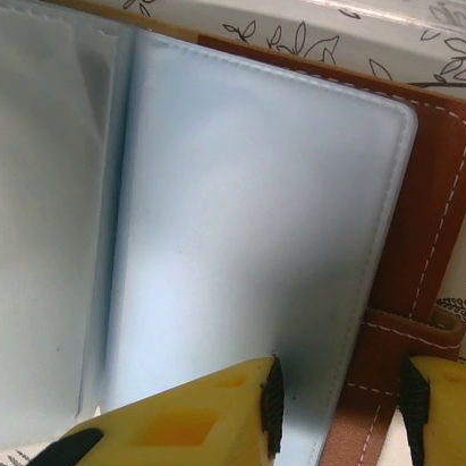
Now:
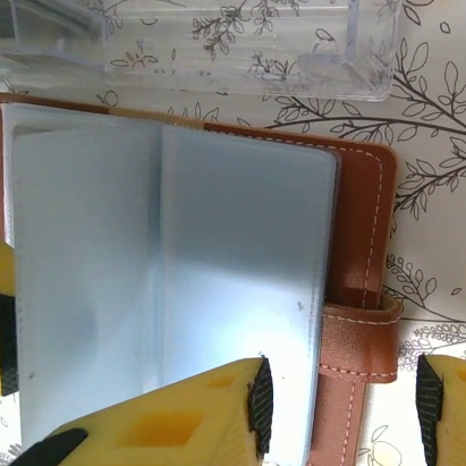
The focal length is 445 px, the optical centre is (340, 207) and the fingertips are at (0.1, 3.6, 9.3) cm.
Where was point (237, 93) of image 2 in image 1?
[379, 18]
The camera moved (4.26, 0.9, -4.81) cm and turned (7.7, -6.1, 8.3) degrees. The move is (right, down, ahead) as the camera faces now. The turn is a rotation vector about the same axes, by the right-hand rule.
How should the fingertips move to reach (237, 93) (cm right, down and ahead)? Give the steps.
In image 1: (379, 18)
Lens distortion: small
Without the rotation = (379, 18) rotated by (-7.7, 6.1, -8.3) degrees = (402, 76)
Shift in x = 402 - 237 = 165 px
Pixels from centre = 402 - 340 = 62 px
Depth = (focal length * move right - pixels from centre * move ahead) / shift = (445 * 4.26 - 62 * (-4.81)) / 165 = (1895.7 - (-298.22)) / 165 = 2193.92 / 165 = 13.3 cm
Right of the camera = (x - centre x) * depth / focal length = (237 - 340) * 13.3 / 445 = -3.1 cm
Down from the camera = (y - centre y) * depth / focal length = (93 - 207) * 13.3 / 445 = -3.4 cm
Offset = (right, down, depth) - fingertips = (-3.1, -3.4, 13.3) - (0.1, 3.6, 9.3) = (-3.2, -7.0, 4.0) cm
Between the fingers? no
